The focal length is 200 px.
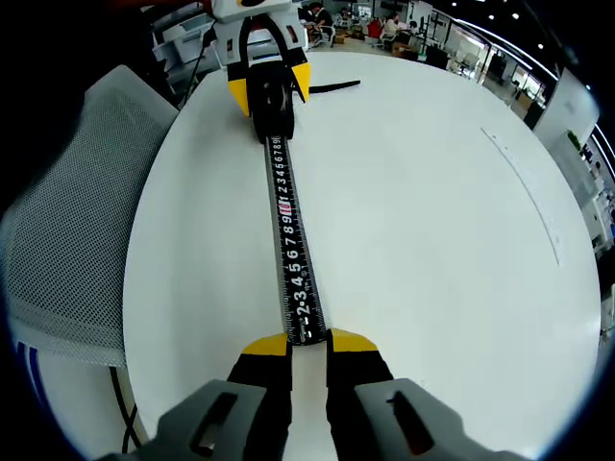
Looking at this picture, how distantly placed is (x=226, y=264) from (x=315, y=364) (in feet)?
0.321

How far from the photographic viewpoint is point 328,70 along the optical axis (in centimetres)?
32.3

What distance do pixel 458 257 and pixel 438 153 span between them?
140 mm

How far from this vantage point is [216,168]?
0.193 m

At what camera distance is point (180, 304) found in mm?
132

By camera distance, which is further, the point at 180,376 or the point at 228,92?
the point at 228,92

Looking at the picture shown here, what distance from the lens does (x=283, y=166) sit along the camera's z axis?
17.9cm

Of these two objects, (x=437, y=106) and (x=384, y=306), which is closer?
(x=384, y=306)

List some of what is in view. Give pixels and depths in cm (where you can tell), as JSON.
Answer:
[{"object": "black cord", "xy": [331, 87]}, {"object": "blade", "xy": [287, 220], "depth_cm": 15.4}]

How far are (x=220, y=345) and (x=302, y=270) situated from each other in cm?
8.2

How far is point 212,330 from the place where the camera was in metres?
0.124

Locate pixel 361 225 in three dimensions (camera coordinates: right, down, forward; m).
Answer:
(0.041, -0.010, 0.159)

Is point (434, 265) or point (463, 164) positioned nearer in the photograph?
point (434, 265)

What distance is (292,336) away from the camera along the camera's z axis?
0.111 m

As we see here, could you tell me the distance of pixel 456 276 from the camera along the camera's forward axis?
13.7 centimetres

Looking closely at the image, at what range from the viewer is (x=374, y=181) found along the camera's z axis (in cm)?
17.9

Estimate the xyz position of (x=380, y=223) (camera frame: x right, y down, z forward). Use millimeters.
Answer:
(57, -12, 159)

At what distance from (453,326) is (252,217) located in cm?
18.8
